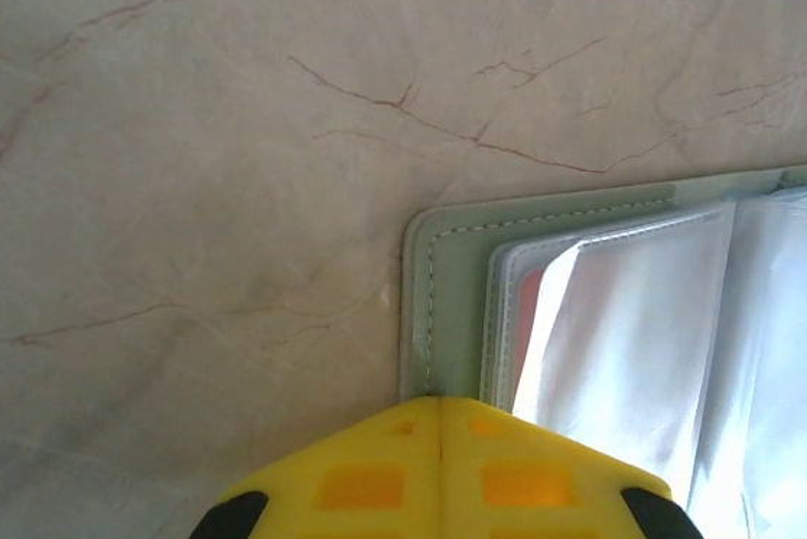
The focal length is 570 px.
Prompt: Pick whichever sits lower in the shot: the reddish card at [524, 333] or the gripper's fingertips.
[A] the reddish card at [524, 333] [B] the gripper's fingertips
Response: B

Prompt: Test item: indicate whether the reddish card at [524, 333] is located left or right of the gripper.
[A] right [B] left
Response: A

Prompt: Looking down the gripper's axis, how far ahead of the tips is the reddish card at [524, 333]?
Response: 7 millimeters.

